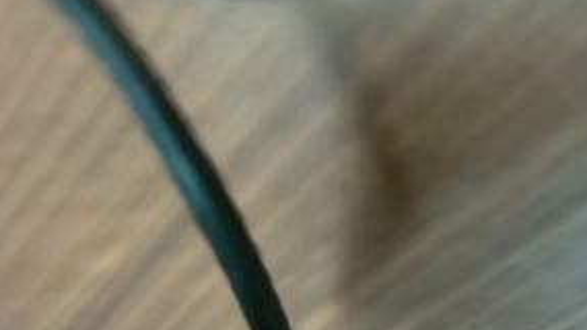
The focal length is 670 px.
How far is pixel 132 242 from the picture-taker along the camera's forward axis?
118 millimetres

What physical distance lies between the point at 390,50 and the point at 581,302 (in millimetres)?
46

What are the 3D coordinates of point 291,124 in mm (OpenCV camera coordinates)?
(0, -6, 95)

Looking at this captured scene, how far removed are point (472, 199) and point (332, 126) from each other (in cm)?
2.2

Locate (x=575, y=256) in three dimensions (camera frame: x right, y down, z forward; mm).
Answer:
(39, 13, 90)

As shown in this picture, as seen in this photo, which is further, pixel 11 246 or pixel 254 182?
pixel 11 246

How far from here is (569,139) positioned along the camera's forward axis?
3.22 inches

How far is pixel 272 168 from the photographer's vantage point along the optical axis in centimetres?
10.0

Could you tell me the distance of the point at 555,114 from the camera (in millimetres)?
81

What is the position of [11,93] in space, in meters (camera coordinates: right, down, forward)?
(-0.045, -0.011, 0.111)

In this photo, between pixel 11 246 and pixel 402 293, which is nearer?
pixel 402 293

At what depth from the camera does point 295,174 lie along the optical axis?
0.099 meters

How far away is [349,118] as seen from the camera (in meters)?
0.091

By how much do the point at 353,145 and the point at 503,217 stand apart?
0.076 ft

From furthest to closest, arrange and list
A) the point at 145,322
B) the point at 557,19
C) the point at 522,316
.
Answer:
1. the point at 145,322
2. the point at 522,316
3. the point at 557,19

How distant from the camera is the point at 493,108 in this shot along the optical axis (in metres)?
0.083

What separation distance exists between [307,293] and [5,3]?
2.54 inches

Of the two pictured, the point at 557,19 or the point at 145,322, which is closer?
the point at 557,19

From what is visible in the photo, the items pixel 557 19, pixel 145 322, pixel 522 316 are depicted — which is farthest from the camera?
pixel 145 322

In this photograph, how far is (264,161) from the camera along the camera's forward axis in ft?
0.327

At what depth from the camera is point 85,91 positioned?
105 millimetres

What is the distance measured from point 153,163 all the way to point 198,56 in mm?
22
